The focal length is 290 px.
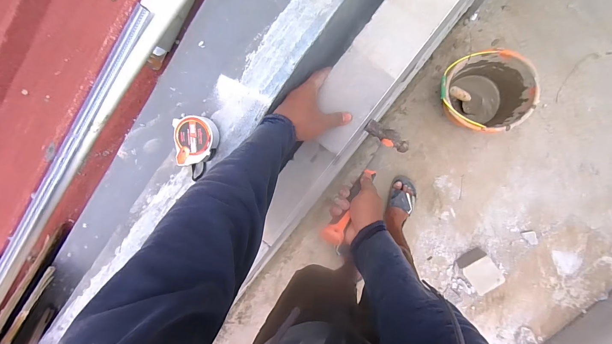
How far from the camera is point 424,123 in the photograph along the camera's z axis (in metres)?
1.293

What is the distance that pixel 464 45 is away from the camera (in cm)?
124.6

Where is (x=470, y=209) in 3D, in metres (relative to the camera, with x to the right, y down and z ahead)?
(0.735, 0.165, 1.279)

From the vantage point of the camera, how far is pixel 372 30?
1.601 ft

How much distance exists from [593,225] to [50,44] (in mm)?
1945

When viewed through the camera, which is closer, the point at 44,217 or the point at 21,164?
the point at 44,217

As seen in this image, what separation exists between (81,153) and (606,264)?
186.8 cm

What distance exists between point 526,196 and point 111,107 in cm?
151.1

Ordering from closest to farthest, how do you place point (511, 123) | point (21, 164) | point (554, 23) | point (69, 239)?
1. point (69, 239)
2. point (21, 164)
3. point (511, 123)
4. point (554, 23)

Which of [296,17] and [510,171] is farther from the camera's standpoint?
[510,171]

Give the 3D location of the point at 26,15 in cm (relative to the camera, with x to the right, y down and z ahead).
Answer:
(-64.5, -36.1, 66.4)

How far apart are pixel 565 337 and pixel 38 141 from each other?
1.967 meters

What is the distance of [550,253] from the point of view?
1.221m

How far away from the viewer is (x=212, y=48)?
0.497 m

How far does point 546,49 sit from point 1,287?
6.368 ft

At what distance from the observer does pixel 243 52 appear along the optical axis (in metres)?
0.466

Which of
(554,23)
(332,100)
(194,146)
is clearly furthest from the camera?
(554,23)

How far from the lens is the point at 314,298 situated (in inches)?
27.17

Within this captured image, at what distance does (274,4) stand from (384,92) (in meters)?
0.225

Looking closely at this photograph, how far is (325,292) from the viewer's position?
2.347ft

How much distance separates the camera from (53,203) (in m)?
0.615

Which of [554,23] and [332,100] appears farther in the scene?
[554,23]

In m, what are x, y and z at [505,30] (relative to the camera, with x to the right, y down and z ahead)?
(0.838, -0.596, 1.206)
